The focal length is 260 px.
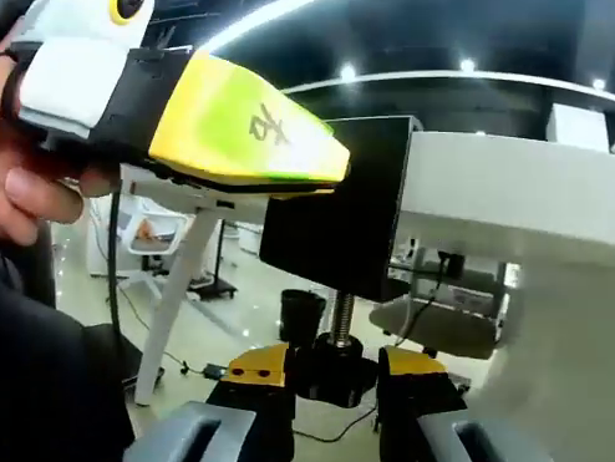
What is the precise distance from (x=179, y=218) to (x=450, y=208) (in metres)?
1.661

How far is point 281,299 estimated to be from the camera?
1505mm

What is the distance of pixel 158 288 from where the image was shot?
1.502 m

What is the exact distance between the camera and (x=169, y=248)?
56.28 inches

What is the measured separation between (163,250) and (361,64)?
3358 mm

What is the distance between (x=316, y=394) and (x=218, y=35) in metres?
3.484

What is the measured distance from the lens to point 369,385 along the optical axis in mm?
88

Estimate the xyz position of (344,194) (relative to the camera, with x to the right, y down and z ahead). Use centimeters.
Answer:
(1.1, -1.0, 7.5)

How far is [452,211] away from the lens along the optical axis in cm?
5.9

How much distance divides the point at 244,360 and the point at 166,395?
3.320 ft

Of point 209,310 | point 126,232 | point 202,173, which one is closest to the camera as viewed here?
point 202,173

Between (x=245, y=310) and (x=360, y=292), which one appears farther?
(x=245, y=310)

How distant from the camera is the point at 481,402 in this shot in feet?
2.507

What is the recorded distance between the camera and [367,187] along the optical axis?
0.071 metres

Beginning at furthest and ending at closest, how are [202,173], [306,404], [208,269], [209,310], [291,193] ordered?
1. [208,269]
2. [209,310]
3. [306,404]
4. [291,193]
5. [202,173]

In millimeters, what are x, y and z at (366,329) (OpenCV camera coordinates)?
(430, 750, 1852)

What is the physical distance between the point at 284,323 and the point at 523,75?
3.675 m

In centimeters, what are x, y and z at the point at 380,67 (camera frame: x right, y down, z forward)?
(94.8, -226.0, 301.5)

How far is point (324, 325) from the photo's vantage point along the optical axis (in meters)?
1.432

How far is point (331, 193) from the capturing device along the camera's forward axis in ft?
0.253

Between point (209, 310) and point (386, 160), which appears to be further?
point (209, 310)

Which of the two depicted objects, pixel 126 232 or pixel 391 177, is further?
pixel 126 232

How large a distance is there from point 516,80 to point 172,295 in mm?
3651
